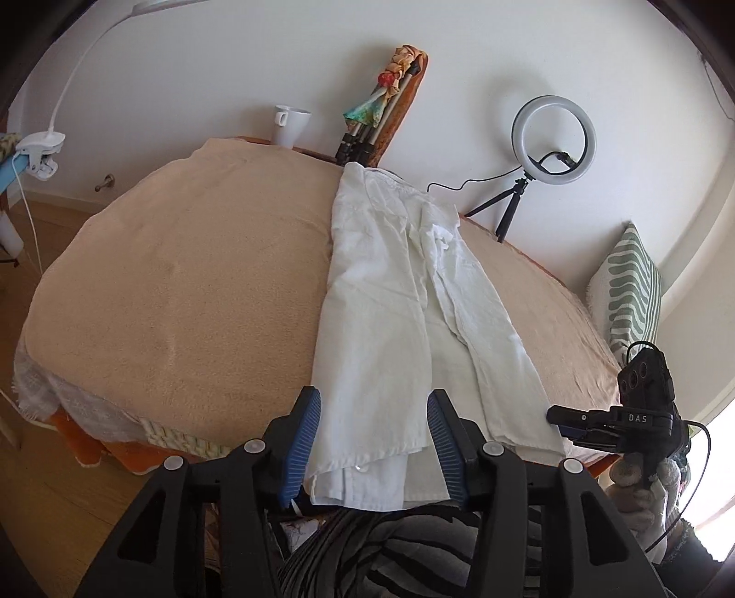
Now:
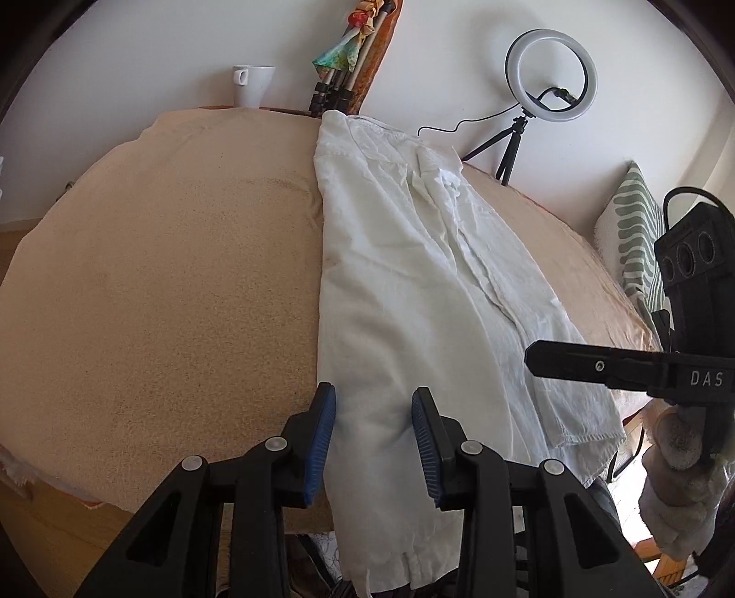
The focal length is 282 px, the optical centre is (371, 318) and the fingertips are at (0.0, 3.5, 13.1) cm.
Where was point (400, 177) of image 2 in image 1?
[400, 228]
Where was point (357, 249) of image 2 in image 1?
[354, 284]
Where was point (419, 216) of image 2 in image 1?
[410, 261]
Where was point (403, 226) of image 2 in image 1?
[391, 268]
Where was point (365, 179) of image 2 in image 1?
[369, 227]
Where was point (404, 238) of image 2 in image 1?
[391, 278]
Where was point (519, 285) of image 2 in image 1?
[480, 322]
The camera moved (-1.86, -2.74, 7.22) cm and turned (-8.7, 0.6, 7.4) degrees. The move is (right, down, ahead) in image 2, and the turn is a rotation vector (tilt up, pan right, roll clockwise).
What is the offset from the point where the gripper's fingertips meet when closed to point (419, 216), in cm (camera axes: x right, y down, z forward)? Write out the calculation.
Match in image 1: (410, 261)
Lens distortion: too large to triangulate
Depth by eye ≈ 24.1 cm
Right of the camera ≈ 4.3 cm
Down from the camera ≈ -9.2 cm
Offset = (right, down, depth) − fingertips = (4.3, -9.2, 24.1) − (0.0, 3.5, 13.1) = (4.3, -12.7, 11.0) cm
Would closing now pinch that exact spot? no
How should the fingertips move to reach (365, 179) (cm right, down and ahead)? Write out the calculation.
Match in image 1: (369, 227)
Lens distortion: small
Corrected for the turn = (369, 227) rotated by (8.7, -0.6, -7.4) degrees = (350, 178)
Disparity in x = 350 − 365 = -15 px
Pixels from centre = 350 − 371 = -21 px
Depth = (focal length × move right − pixels from centre × move ahead) ÷ disparity = (282 × (-1.86) − (-21) × 7.22) ÷ (-15) = (-524.52 − (-151.62)) ÷ (-15) = -372.9 ÷ (-15) = 24.9 cm
Right of the camera ≈ -0.6 cm
Down from the camera ≈ -13.4 cm
Offset = (right, down, depth) − fingertips = (-0.6, -13.4, 24.9) − (0.0, 3.5, 13.1) = (-0.6, -16.9, 11.8) cm
Would closing now pinch that exact spot? no
